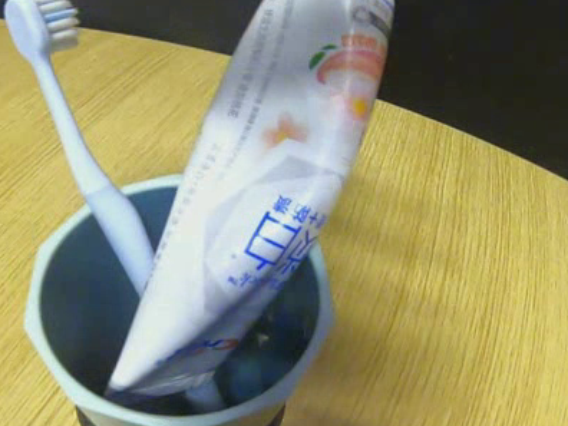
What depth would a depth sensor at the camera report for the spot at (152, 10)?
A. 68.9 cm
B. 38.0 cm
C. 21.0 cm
B
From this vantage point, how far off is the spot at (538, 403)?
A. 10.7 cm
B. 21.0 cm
B
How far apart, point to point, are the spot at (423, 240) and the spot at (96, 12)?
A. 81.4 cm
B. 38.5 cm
B
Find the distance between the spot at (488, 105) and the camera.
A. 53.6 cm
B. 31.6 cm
B
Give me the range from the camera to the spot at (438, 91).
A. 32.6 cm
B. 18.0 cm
A
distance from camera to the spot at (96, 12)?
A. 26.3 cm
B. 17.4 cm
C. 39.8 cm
C
